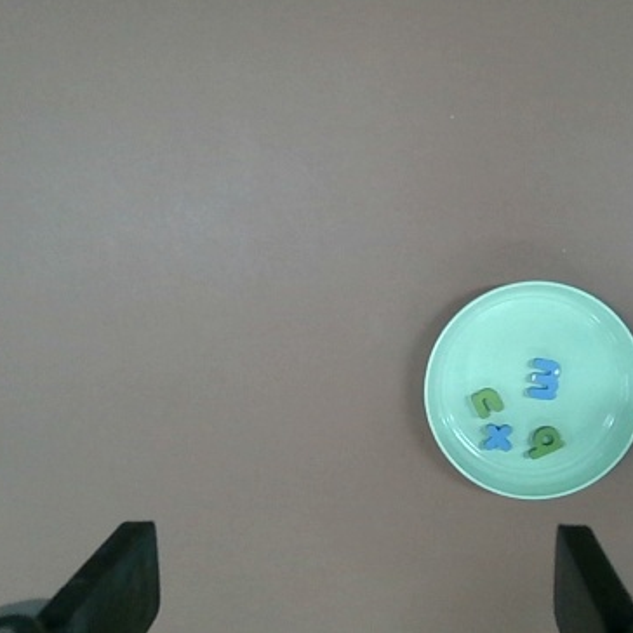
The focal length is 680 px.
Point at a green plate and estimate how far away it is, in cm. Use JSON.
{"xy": [602, 334], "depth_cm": 62.0}
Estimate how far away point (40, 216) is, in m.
0.627
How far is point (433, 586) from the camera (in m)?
0.651
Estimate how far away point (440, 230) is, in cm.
62.5
